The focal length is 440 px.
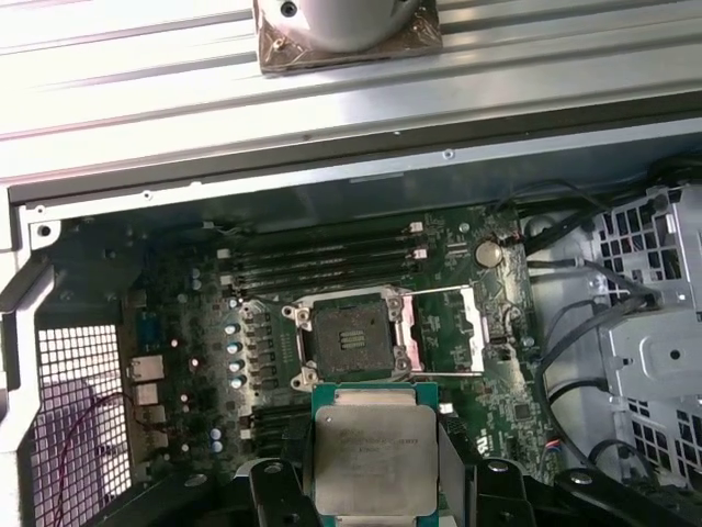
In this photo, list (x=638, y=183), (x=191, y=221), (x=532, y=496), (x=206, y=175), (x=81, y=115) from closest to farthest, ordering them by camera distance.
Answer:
(x=532, y=496)
(x=206, y=175)
(x=191, y=221)
(x=638, y=183)
(x=81, y=115)

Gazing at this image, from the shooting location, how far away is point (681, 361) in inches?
9.90

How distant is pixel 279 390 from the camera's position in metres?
0.335

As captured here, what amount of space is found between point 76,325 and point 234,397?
0.125 metres

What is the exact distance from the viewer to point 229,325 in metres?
0.333

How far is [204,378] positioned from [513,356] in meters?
0.239

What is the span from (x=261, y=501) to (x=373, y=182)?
187 mm

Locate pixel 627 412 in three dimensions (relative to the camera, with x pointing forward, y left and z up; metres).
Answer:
(0.335, -0.218, -0.112)

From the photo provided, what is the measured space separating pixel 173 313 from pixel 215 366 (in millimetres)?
53

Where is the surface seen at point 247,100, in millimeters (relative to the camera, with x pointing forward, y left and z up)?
(380, 88, 147)

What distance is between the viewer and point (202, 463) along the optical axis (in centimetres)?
33.2

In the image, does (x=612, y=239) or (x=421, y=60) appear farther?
(x=421, y=60)

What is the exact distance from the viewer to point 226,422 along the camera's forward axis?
1.095ft

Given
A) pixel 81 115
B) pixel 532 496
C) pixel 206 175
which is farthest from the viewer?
pixel 81 115

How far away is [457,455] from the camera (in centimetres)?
12.3

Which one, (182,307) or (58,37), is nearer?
(182,307)

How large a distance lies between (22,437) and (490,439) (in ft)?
0.967

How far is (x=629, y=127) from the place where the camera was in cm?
19.4

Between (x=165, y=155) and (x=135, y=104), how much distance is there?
55 mm

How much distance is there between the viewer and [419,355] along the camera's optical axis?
33.2 cm

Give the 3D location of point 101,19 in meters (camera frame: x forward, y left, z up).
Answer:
(0.384, 0.220, 0.222)

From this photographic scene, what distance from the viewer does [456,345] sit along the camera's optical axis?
33.5cm
